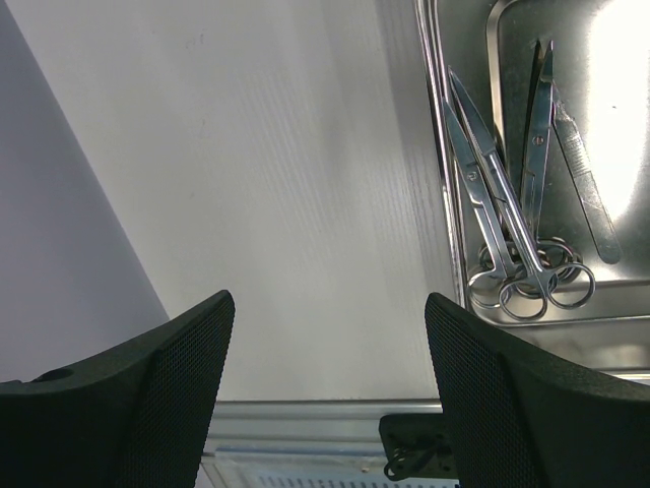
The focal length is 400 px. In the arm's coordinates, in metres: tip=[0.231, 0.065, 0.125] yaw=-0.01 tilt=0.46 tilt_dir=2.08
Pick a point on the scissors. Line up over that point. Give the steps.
Scissors: at (538, 279)
Going straight down, the gripper lands at: (375, 197)
Gap right in the image ~ 0.104 m
Gap up in the image ~ -0.040 m
Image right, in the arm's axes = (cos(yaw), sin(yaw)) = (cos(-0.01), sin(-0.01)) = (1.000, -0.010)
Image up, in the arm's axes = (-sin(yaw), cos(yaw)) = (0.010, 1.000)
Move = gap right * image right + gap up * image up = 0.104 * (1.000, -0.010) + (-0.040) * (0.010, 1.000) = (0.104, -0.041) m
Goal = tip + move = (0.231, 0.065) + (0.104, -0.041) = (0.335, 0.024) m
Distance to move = sqrt(0.104**2 + (-0.041)**2) = 0.112 m
Lined up to begin with (within 0.02 m)? 0.112 >= 0.02, so no
